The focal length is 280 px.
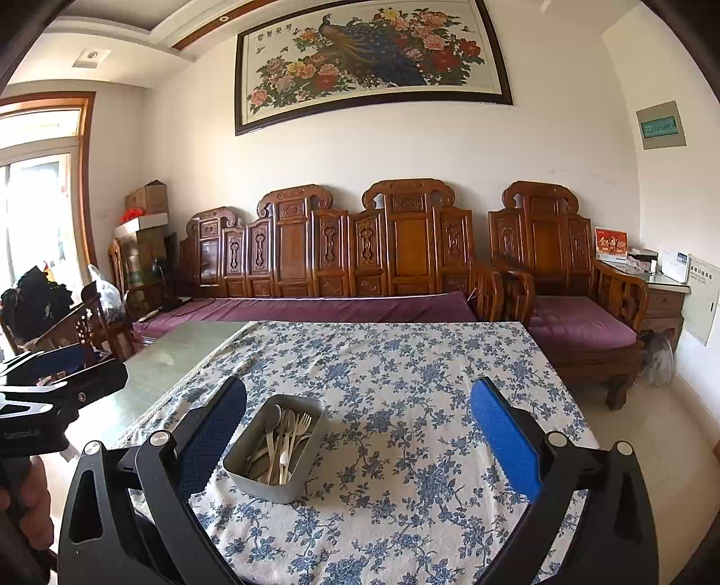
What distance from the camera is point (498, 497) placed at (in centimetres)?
29.8

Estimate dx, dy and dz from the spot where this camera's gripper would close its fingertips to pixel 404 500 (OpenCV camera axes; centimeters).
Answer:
(6.7, 25.1, 19.9)

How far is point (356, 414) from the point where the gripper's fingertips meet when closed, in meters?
0.439

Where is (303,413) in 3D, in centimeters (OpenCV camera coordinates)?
(-11.0, 21.8, 51.2)

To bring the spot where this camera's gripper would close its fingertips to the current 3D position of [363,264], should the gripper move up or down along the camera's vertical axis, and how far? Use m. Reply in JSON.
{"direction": "up", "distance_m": 0.257}

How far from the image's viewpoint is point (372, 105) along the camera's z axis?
1344mm

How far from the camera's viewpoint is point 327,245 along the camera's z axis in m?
1.600

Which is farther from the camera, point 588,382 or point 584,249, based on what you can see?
point 584,249

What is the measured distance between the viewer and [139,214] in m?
1.591

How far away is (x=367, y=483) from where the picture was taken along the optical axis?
1.196 ft

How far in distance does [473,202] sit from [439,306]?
0.658 meters

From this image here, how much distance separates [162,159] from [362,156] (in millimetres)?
1801

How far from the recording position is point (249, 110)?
146.3cm

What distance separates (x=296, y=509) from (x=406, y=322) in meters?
0.935

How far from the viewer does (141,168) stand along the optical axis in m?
1.794

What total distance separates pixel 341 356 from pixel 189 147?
6.941ft

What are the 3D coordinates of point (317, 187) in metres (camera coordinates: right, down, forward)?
(-0.245, -0.698, 1.549)

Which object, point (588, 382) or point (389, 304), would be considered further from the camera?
point (389, 304)

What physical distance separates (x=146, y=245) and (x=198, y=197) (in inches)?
21.85

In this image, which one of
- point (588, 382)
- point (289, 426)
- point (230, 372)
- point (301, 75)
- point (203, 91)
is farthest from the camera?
point (203, 91)

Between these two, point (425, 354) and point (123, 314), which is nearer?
point (425, 354)

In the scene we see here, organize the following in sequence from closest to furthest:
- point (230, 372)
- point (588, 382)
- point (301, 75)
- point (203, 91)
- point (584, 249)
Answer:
point (230, 372), point (588, 382), point (584, 249), point (301, 75), point (203, 91)

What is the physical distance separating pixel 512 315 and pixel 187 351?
124.1cm

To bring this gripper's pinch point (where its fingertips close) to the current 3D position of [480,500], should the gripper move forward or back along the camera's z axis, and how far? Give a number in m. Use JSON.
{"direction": "forward", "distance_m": 0.172}

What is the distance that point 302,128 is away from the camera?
1471mm

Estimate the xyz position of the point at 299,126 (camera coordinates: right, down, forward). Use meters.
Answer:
(-0.374, -1.126, 1.471)

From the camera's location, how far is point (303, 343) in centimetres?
84.3
